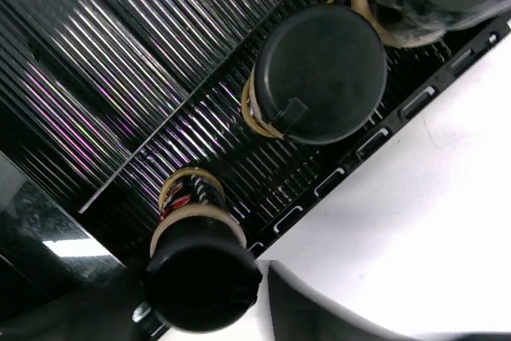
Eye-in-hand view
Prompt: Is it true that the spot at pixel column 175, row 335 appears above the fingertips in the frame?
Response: No.

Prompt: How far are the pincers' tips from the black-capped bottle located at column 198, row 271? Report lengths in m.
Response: 0.025 meters.

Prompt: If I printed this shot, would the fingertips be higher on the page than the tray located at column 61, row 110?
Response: No.

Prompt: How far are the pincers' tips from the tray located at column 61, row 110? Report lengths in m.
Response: 0.133 meters.

